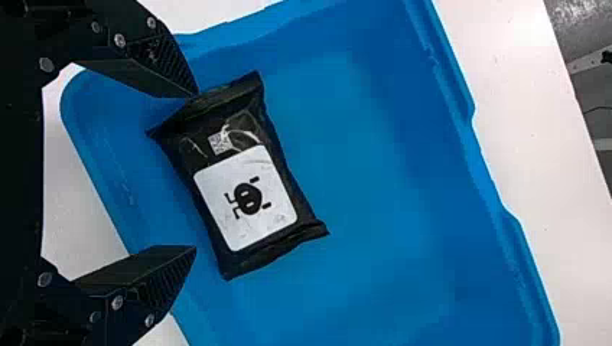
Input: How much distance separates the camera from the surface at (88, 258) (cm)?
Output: 23.9 centimetres
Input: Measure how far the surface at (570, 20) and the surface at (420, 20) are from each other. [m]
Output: 1.562 metres
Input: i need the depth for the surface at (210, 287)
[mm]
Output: 245 millimetres
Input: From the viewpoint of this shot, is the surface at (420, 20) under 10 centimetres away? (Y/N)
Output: N
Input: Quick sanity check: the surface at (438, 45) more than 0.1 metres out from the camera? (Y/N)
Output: Y
